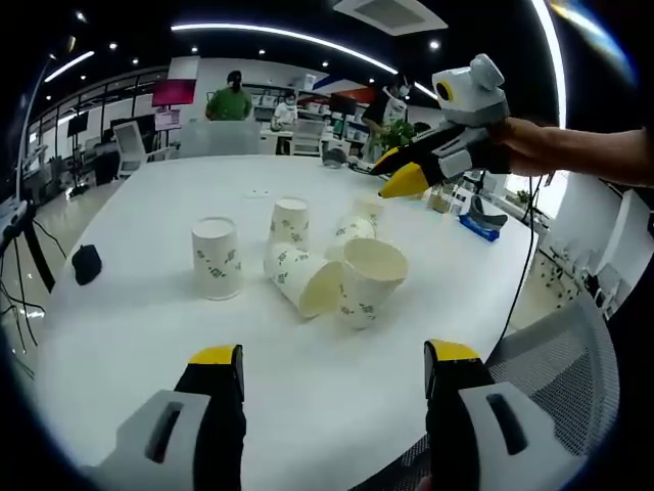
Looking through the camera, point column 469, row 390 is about 0.05 metres away.
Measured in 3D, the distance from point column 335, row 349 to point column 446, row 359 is 0.16 metres.
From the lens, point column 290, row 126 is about 3.34 metres away.
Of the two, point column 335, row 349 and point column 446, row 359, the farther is point column 335, row 349.
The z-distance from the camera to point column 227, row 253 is 0.22 metres.
